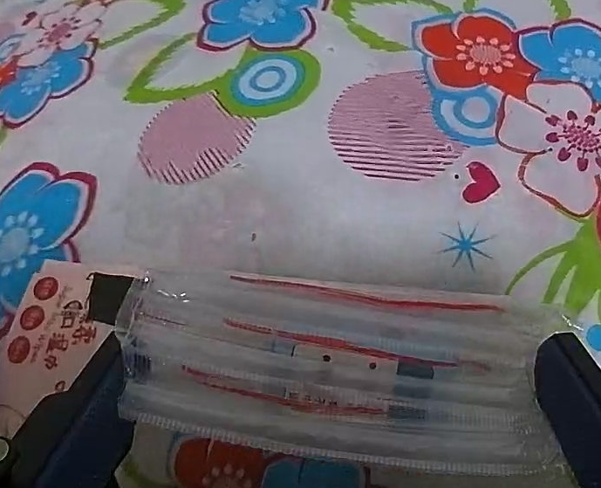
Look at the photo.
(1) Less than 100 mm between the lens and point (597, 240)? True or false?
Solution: False.
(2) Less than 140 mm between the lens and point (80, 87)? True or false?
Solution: False.
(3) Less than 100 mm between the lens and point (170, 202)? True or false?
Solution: False.
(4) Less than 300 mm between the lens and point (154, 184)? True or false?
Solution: True.
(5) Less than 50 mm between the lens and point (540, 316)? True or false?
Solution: False.
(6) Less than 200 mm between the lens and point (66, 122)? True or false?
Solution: False.
